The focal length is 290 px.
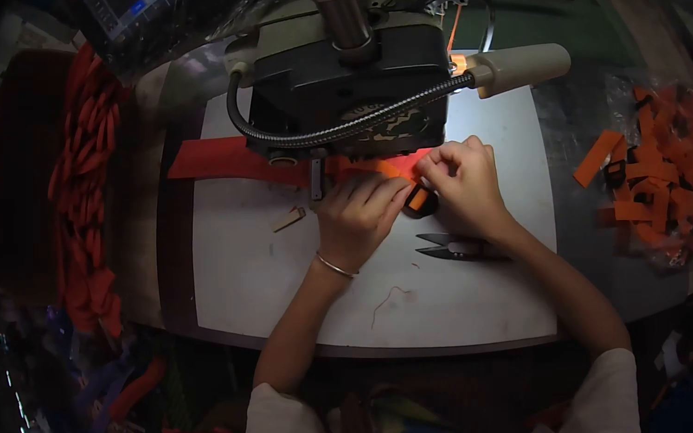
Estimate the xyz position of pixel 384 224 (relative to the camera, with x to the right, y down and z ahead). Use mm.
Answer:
(39, 8, 289)

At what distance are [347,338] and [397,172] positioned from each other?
0.215 metres

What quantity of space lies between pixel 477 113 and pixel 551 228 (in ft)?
0.582

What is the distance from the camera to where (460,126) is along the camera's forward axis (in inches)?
13.05

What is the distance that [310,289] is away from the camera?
306mm

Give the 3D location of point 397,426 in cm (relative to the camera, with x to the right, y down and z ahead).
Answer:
(4.7, 22.5, 24.2)

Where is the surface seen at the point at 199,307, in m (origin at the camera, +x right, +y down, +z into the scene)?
(-0.250, 0.146, 0.415)

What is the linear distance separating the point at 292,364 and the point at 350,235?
0.597 ft

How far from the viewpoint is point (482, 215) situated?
252 mm

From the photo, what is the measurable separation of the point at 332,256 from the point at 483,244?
0.173m

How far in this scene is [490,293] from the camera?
0.944 feet

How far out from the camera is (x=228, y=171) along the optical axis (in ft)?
1.387

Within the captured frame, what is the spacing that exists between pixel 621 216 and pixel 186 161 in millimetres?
676

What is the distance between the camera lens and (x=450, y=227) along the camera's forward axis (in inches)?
12.43

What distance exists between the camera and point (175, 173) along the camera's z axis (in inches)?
17.88

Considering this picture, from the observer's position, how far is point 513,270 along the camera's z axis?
0.931 feet

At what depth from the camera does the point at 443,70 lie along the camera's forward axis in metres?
0.118

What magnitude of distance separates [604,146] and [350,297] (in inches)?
16.24
